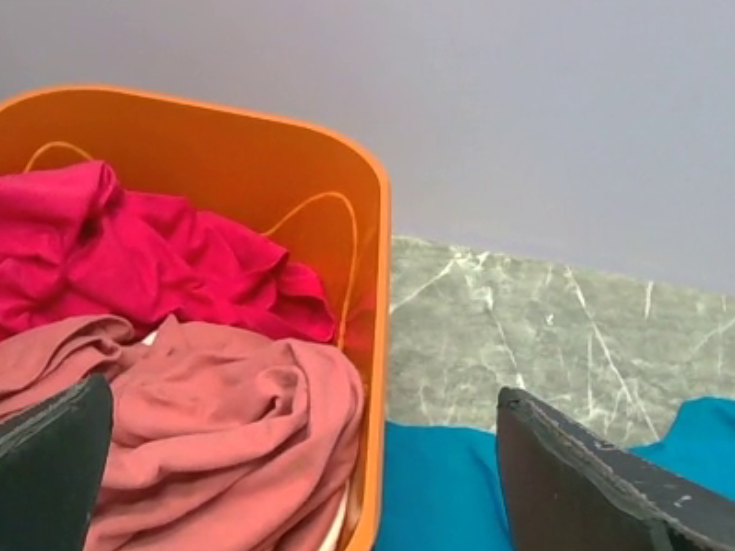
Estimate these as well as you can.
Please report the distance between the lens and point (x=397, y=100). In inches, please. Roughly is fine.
Roughly 26 in from the viewpoint.

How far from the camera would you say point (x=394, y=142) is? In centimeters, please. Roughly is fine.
Depth: 68 cm.

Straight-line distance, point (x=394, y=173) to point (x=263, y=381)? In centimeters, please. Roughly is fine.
That's roughly 41 cm.

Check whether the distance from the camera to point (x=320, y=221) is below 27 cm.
nope

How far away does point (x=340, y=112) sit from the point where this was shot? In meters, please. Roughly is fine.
About 0.67 m from the camera.

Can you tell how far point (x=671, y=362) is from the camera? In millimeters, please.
679 mm.

